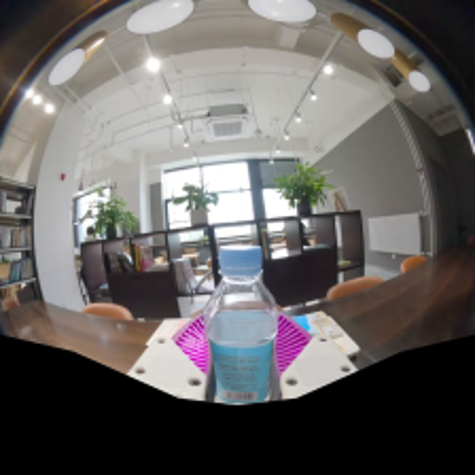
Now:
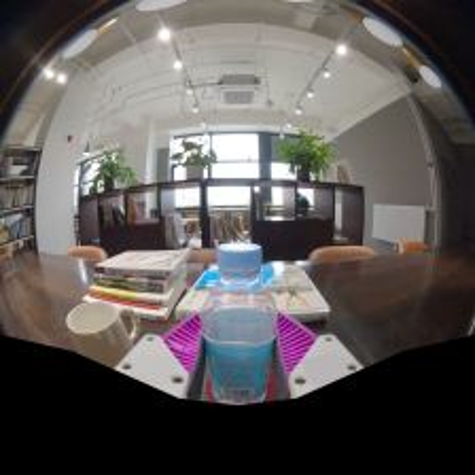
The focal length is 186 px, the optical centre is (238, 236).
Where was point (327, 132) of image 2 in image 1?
[315, 152]
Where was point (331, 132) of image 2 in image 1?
[319, 151]
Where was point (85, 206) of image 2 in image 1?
[88, 251]
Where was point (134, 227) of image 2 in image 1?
[144, 275]
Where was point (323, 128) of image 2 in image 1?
[310, 148]
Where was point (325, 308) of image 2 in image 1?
[355, 349]
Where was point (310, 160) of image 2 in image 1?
[309, 193]
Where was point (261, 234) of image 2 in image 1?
[271, 272]
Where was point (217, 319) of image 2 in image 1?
moved
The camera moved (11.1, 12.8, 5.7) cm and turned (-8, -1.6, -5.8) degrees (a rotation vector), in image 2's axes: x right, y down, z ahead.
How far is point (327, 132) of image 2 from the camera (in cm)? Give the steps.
Same point in image 1: (315, 152)
Lens distortion: too large to triangulate
Depth ≈ 456.4 cm
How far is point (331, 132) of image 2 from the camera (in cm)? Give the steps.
Same point in image 1: (319, 151)
Lens distortion: too large to triangulate
Depth ≈ 436.7 cm
